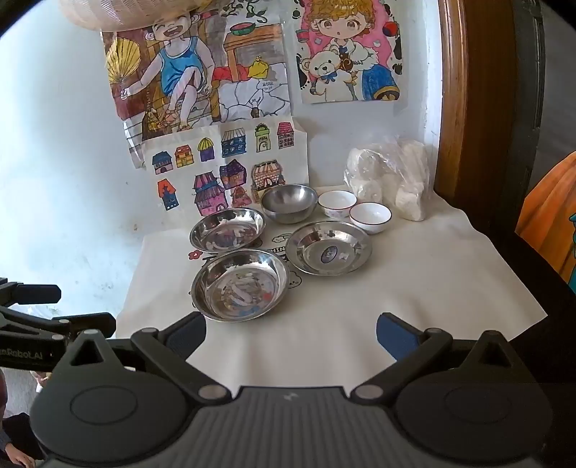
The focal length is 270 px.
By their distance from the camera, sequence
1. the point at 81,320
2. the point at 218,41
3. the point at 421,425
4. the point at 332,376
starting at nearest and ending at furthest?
the point at 421,425, the point at 81,320, the point at 332,376, the point at 218,41

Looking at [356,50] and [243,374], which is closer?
[243,374]

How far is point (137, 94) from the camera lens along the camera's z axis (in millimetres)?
420

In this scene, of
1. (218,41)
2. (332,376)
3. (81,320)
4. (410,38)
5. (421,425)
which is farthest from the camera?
(410,38)

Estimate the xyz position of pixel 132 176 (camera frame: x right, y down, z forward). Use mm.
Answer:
(-380, -180, 533)

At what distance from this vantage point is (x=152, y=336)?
0.267 feet

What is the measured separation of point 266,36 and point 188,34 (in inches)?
6.38

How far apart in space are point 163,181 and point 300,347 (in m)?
0.48

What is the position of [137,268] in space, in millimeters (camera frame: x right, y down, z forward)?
(-353, 36, 534)

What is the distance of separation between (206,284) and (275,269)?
0.13 m

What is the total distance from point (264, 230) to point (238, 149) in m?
0.20

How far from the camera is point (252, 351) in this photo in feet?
1.19

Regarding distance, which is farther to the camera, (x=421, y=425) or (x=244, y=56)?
(x=244, y=56)

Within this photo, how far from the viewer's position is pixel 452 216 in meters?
0.55

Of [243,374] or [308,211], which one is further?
[308,211]

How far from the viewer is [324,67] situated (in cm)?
48.3

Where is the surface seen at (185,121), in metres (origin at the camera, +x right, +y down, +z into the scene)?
(-0.231, -0.281, 0.494)

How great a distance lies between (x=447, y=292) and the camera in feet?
1.30

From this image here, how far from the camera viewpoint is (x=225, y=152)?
0.56 metres

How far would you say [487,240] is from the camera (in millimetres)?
471

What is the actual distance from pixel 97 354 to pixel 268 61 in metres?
0.58

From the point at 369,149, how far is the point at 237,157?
0.29m

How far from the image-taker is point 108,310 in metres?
0.76
